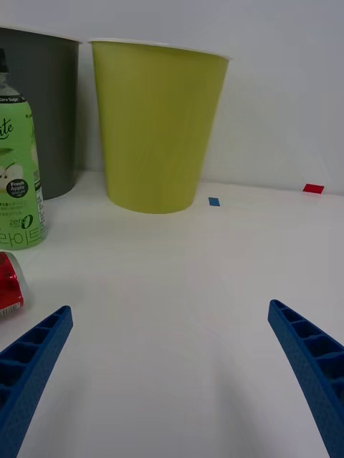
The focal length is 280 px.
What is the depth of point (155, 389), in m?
0.20
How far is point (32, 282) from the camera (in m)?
0.29
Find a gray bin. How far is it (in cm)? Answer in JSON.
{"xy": [43, 106], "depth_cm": 37.7}
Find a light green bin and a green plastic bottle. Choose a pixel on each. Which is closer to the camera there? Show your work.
Light green bin: at (155, 125), depth ≈ 37.4 cm
Green plastic bottle: at (18, 172), depth ≈ 29.1 cm
Depths: 29.1 < 37.4
Closer to the camera: green plastic bottle
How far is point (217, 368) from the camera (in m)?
0.22
